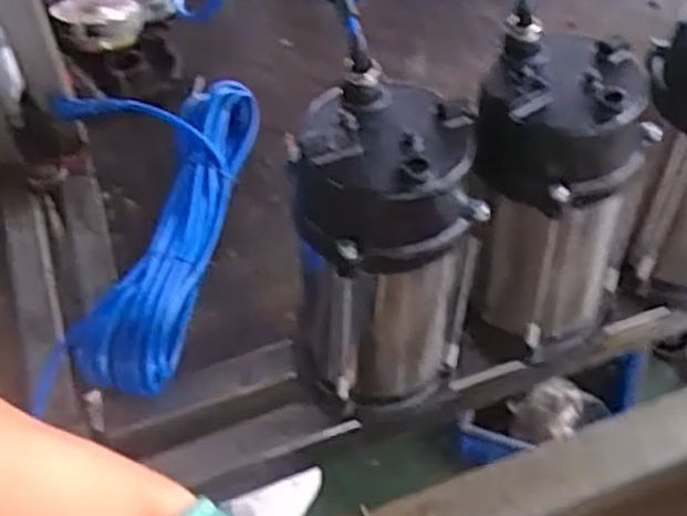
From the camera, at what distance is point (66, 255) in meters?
0.799

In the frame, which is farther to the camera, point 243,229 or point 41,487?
point 243,229

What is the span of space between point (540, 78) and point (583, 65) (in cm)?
3.4

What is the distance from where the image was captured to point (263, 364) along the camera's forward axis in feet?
2.321

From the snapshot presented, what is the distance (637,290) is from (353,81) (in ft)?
1.114

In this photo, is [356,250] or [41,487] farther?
[356,250]

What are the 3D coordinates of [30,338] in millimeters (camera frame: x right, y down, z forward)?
(-267, 68, 709)

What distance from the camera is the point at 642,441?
65.0 centimetres

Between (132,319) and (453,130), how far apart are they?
33.7cm

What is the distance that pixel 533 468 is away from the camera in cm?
63.8

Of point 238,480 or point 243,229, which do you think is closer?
point 238,480

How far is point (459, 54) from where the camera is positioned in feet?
3.119

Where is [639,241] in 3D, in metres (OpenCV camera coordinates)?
(0.260, -0.014, 0.698)

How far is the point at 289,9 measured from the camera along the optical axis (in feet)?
3.466

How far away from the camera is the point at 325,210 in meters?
0.523

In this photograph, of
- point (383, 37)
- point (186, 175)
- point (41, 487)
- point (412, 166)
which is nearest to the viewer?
point (41, 487)

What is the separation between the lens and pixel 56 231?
0.811 meters

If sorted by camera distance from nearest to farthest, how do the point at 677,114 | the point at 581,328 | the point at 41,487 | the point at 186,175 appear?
1. the point at 41,487
2. the point at 677,114
3. the point at 581,328
4. the point at 186,175

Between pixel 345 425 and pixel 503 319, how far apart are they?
0.164 metres

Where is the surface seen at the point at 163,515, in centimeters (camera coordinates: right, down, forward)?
(-9.8, 14.1, 45.4)

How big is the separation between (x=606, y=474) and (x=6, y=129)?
63.4cm

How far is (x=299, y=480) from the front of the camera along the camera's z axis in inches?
46.79

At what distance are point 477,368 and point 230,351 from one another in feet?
0.712
